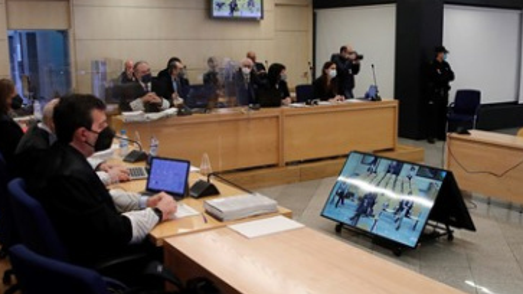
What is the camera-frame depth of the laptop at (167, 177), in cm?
373.0
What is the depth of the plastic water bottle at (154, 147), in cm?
522.7
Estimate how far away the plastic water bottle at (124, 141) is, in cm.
520.1
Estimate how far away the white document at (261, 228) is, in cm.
309.6
